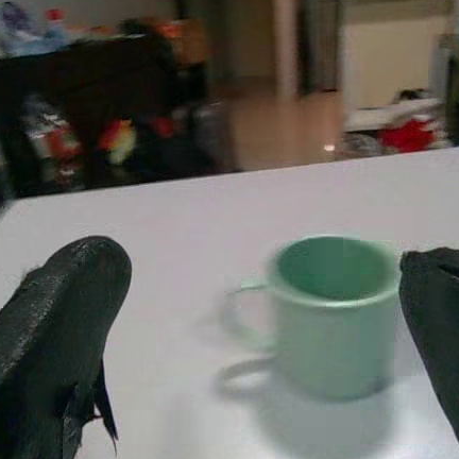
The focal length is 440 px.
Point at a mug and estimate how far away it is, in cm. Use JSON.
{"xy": [330, 312], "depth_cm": 26.7}
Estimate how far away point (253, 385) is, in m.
0.29
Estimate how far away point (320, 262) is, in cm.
31.7
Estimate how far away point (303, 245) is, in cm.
31.3
